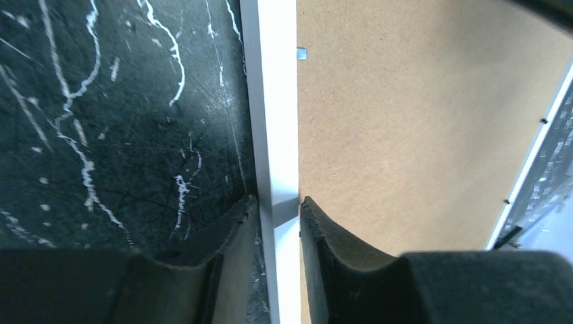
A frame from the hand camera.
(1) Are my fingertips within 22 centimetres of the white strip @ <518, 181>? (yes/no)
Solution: No
